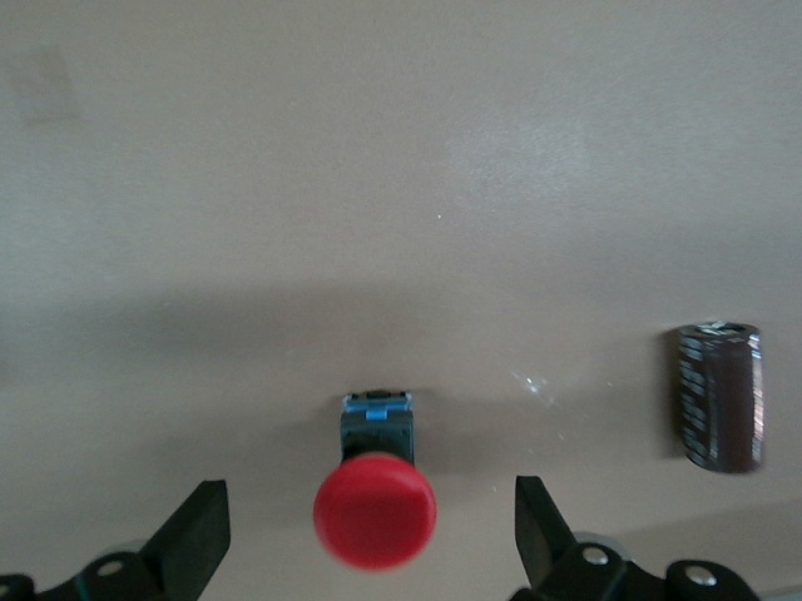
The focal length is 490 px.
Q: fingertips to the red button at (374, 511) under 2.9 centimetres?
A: yes
